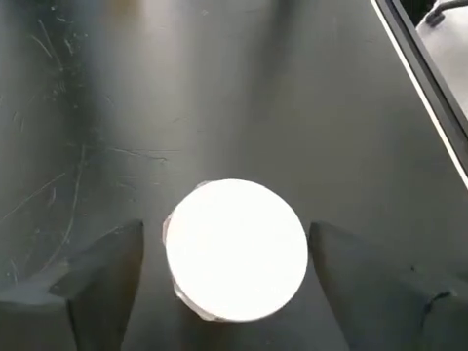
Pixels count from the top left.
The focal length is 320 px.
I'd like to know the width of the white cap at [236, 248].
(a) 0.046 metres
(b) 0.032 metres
a
